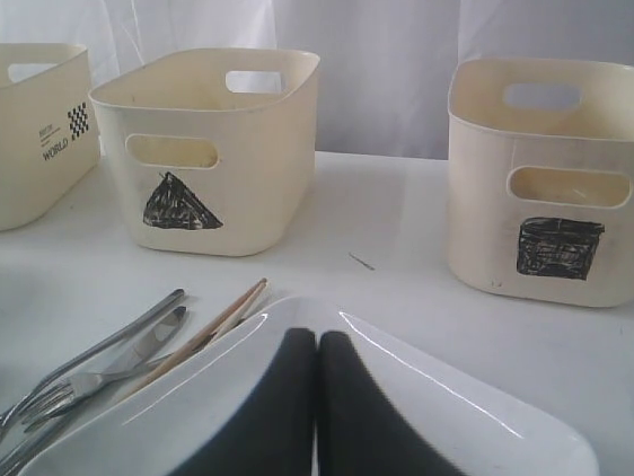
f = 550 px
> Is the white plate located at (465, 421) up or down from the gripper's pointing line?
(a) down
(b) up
a
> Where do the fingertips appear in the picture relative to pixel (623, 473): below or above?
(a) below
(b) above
b
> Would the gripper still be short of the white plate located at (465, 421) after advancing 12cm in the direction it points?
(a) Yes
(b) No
a
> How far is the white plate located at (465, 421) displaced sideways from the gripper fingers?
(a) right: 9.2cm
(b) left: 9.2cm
a
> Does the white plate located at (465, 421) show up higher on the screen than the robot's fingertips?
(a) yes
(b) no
b
